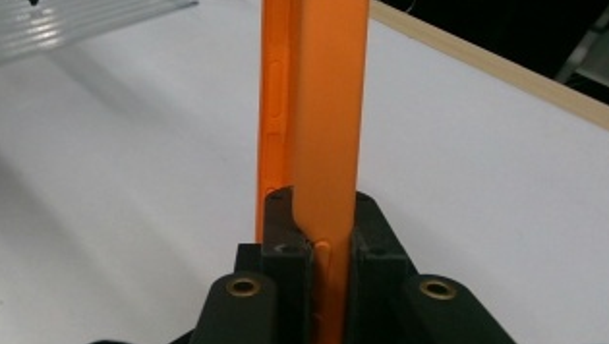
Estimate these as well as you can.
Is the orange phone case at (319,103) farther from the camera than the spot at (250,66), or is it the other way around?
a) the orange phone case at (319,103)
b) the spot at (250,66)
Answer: b
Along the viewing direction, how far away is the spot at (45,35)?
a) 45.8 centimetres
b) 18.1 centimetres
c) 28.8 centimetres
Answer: c
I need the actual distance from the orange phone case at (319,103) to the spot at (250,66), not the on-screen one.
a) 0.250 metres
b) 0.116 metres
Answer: a
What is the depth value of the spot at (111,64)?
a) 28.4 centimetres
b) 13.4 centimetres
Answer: a
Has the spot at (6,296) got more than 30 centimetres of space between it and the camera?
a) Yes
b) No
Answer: b
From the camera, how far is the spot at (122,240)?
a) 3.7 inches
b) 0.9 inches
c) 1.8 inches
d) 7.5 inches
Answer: d
